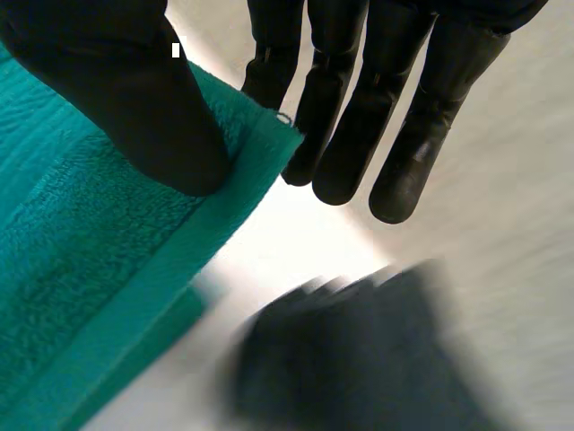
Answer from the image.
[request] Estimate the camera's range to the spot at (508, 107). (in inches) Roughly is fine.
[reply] 20
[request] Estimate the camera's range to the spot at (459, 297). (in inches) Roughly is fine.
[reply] 23
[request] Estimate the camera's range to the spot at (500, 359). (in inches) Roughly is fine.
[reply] 23
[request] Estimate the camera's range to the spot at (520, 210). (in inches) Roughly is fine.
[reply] 21
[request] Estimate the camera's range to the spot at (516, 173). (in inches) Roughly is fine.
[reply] 20
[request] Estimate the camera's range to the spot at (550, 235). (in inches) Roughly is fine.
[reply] 20
